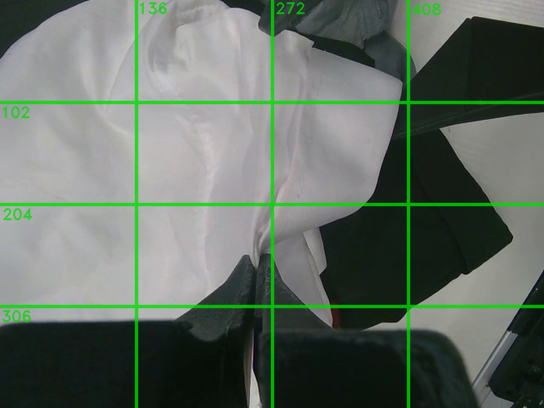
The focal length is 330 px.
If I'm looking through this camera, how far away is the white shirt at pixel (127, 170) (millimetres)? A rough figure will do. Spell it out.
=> Two hundred twenty-one millimetres
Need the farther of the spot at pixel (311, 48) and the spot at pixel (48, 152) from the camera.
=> The spot at pixel (48, 152)
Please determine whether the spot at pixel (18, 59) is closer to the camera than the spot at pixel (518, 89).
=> No
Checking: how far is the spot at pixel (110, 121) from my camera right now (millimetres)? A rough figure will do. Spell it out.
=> Two hundred eight millimetres
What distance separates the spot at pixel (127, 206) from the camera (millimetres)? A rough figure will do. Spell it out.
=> Two hundred twenty-eight millimetres
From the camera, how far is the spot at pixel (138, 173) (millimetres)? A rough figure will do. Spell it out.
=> Two hundred twenty-two millimetres
